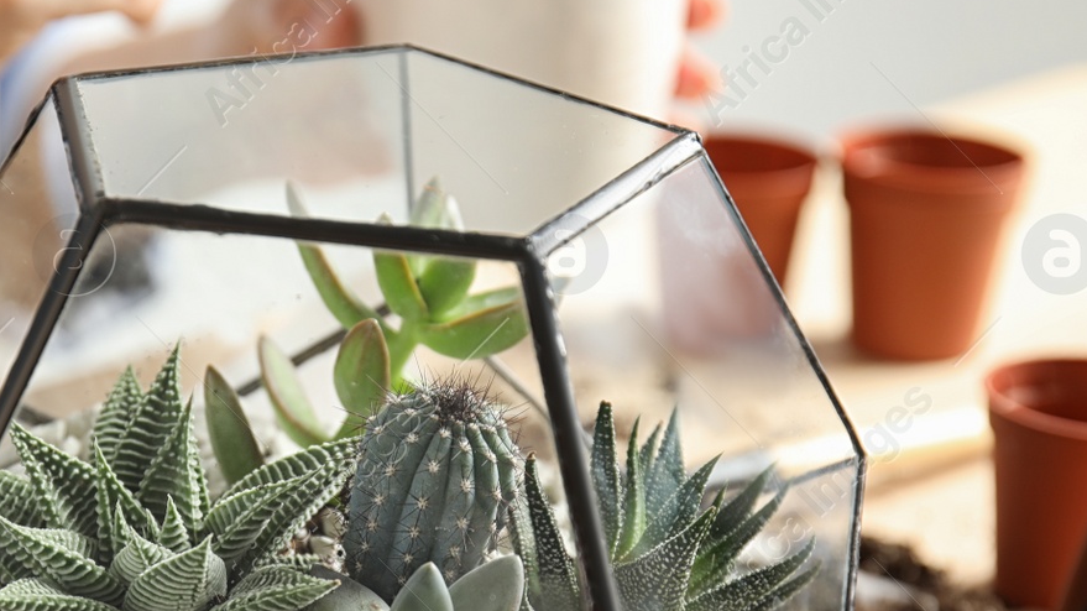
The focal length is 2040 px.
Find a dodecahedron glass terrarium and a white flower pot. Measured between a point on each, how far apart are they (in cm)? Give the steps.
Dodecahedron glass terrarium: pixel (341, 564), depth ≈ 40.0 cm
White flower pot: pixel (548, 5), depth ≈ 58.1 cm
Offset in the image plane ≈ 16.5 cm
Depth offset = 58.1 - 40.0 = 18.1 cm
Distance = sqrt(offset in the image plane^2 + depth offset^2) = sqrt(16.5^2 + 18.1^2) = 24.5 cm
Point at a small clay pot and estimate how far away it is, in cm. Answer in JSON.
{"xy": [1059, 463], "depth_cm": 51.4}
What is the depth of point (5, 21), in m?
0.560
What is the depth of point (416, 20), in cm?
59.6
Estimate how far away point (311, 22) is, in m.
0.644
